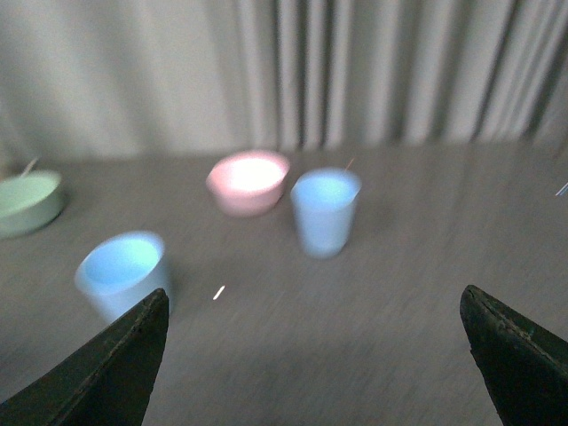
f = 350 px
**Would lining up on the blue cup at <324, 194> mean heading right?
A) Yes
B) No**
A

**Please estimate how far the blue cup at <324, 194> lies ahead of the gripper tips along its pointing axis.
A) 227 millimetres
B) 152 millimetres
C) 339 millimetres**
C

